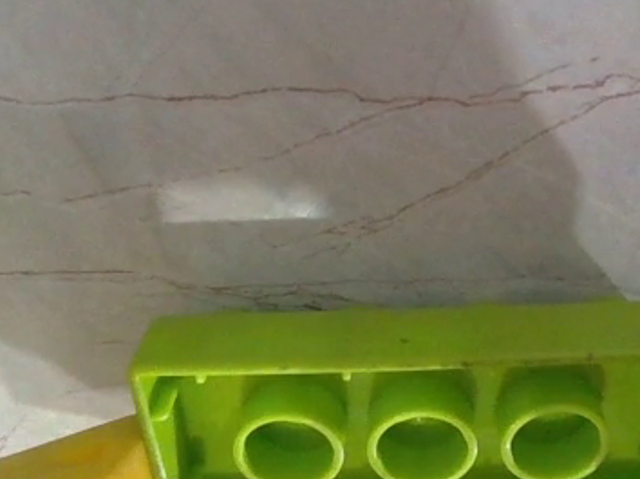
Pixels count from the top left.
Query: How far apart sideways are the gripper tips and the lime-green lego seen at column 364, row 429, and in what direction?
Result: 0.8 centimetres to the left
